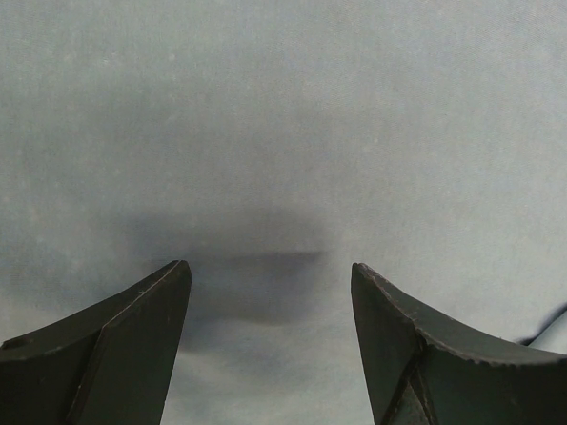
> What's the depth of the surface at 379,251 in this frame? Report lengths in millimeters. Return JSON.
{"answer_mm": 174}
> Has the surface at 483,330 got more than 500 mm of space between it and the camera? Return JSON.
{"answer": false}
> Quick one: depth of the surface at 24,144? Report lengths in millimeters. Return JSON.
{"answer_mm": 128}
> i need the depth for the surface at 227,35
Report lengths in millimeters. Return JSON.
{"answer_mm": 135}
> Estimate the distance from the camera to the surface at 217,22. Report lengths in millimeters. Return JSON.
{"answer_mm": 134}
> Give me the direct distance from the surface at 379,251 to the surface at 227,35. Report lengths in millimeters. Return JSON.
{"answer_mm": 113}
